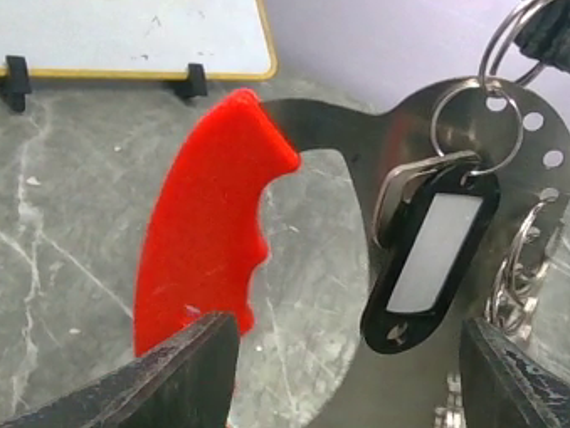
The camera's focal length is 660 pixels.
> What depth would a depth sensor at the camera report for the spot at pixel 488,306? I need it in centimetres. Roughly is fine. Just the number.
15
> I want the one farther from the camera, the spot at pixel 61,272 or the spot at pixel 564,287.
spot at pixel 564,287
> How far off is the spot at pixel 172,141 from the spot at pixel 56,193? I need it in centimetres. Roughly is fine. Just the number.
12
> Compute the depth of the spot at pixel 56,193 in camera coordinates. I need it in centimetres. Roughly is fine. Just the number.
49
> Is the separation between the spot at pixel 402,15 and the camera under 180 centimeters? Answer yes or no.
Yes
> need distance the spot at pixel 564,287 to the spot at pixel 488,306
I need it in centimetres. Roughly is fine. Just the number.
45
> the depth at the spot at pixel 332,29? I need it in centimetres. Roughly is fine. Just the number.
77
